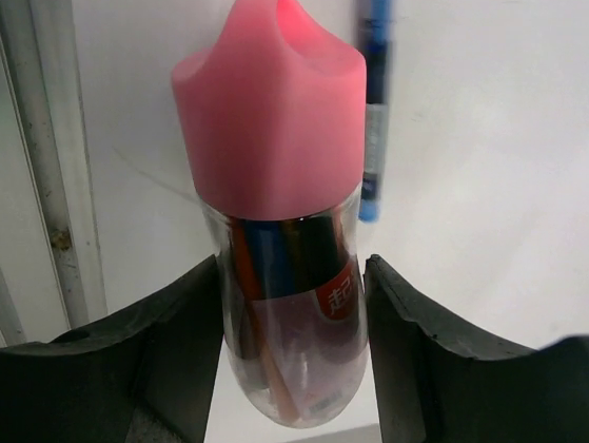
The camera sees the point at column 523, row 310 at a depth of 28.5 cm.
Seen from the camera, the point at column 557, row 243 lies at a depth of 23.7 cm.
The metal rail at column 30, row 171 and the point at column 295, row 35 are 9.9 cm apart.
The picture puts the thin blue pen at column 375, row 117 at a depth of 14.3 cm.
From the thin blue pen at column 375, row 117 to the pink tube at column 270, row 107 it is 6.2 cm.
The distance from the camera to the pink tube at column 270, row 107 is 9.2 cm.
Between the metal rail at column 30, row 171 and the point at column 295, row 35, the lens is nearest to the point at column 295, row 35.
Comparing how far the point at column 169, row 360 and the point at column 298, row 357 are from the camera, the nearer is the point at column 169, row 360.
